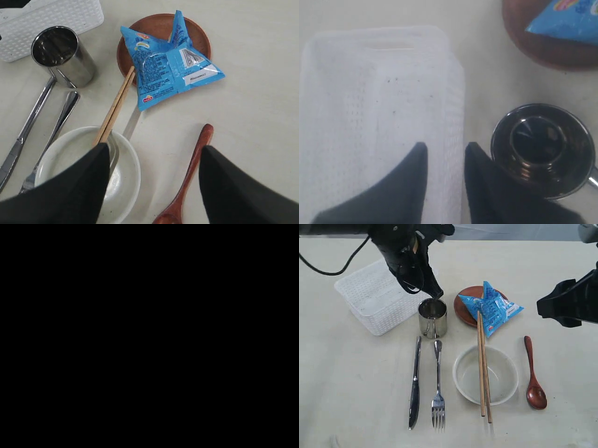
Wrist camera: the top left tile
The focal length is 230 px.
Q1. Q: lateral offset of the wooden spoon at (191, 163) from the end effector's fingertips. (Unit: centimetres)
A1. right 5.9 cm

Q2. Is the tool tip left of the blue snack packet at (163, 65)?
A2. yes

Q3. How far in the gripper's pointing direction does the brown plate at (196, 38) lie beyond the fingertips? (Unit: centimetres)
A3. 29.2 cm

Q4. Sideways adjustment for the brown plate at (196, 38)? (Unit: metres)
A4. right 0.080 m

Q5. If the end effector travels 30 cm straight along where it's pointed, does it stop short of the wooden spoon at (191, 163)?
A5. no

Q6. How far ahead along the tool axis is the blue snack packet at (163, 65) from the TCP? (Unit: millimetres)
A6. 210 mm

